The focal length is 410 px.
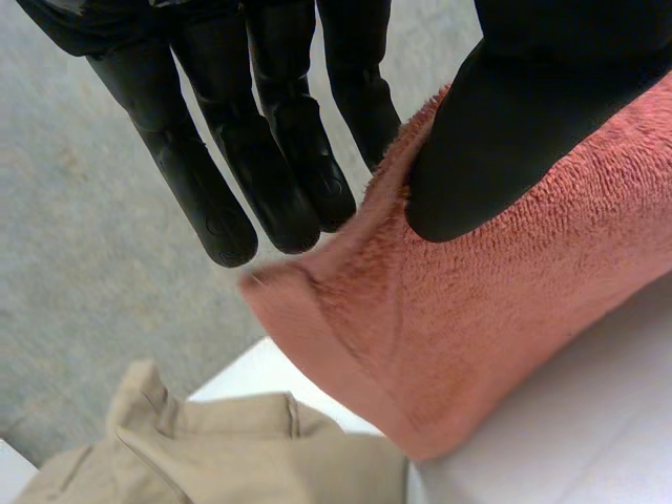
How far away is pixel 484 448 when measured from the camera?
30.1 cm

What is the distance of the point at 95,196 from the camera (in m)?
0.615

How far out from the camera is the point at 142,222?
0.643 m

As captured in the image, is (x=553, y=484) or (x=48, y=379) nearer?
(x=553, y=484)

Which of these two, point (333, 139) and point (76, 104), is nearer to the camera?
point (76, 104)

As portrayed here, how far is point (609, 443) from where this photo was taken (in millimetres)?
259

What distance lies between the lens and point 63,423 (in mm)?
637

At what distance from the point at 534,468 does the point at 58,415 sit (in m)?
0.678

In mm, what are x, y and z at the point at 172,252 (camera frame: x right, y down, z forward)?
(-265, -5, 665)

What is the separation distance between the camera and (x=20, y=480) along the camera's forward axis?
0.576 meters

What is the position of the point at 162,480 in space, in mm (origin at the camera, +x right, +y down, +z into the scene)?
(-116, 150, 272)

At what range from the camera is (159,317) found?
66.9cm

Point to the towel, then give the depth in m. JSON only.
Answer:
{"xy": [210, 450], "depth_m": 0.302}

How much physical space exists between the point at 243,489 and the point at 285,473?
2.9cm

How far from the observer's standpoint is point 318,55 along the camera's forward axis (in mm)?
707

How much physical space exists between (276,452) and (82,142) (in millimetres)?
544

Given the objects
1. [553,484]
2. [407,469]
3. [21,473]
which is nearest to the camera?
[553,484]

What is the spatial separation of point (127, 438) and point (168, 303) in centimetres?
41.5
